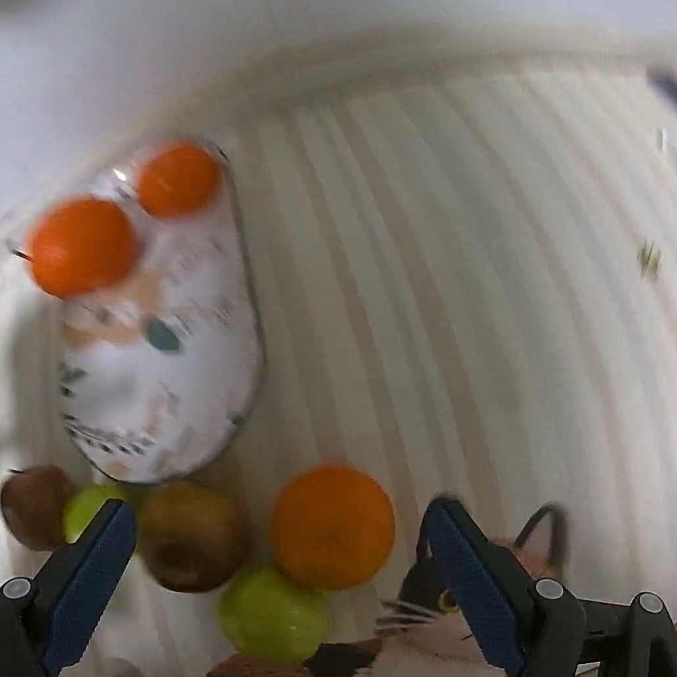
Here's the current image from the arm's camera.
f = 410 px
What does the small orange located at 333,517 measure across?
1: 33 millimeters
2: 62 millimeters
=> 2
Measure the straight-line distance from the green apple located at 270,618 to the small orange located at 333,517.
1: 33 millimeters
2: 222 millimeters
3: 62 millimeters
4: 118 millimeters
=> 3
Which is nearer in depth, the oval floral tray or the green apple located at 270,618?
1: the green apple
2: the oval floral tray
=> 1
